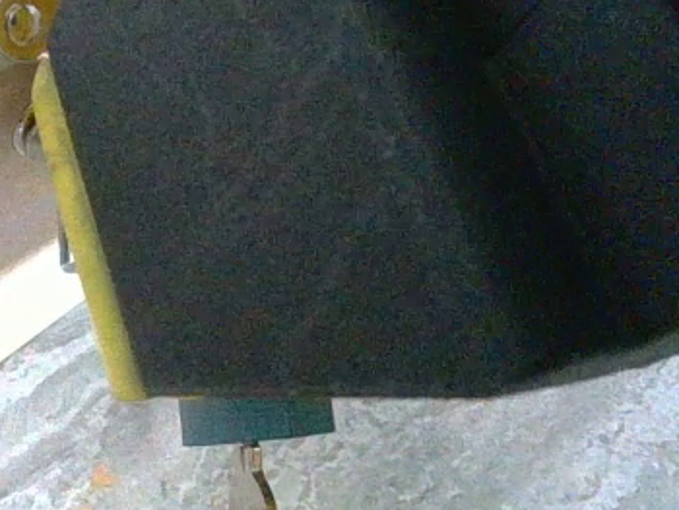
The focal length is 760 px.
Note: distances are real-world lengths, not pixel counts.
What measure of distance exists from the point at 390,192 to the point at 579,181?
0.010 metres

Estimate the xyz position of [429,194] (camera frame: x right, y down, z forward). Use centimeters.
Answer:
(0.5, -0.3, 4.3)

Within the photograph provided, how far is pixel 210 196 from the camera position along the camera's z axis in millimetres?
55

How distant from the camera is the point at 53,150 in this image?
0.070 metres

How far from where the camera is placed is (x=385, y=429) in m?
0.147

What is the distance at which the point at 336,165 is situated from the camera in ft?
0.154

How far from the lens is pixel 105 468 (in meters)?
0.134

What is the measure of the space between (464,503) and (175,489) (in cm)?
5.3

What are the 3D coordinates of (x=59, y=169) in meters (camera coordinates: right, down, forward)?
(-0.026, -0.008, 0.070)

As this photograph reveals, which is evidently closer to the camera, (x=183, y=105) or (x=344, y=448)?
(x=183, y=105)

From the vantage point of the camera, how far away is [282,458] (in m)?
0.141

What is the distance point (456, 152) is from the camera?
0.144 feet

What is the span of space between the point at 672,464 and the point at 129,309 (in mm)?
127

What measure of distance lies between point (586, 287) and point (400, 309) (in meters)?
0.010

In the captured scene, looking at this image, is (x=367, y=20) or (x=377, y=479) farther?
(x=377, y=479)

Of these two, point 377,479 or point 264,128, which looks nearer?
point 264,128

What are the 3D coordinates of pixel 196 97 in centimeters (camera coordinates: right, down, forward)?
(-1.1, -1.2, 5.6)

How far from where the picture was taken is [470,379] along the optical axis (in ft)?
0.137

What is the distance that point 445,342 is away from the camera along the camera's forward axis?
0.042m

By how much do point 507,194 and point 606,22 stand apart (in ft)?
0.034
